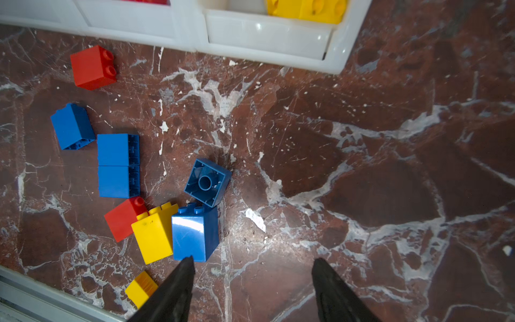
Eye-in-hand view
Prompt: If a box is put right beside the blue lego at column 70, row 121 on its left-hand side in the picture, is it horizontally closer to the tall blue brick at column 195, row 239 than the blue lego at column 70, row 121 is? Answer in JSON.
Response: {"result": "no"}

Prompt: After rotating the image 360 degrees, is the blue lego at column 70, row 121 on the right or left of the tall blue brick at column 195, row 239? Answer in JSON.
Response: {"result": "left"}

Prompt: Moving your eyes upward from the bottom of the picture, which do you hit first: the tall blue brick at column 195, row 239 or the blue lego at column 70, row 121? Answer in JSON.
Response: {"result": "the tall blue brick"}

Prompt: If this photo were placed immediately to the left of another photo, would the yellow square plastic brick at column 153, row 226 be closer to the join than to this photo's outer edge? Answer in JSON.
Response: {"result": "no"}

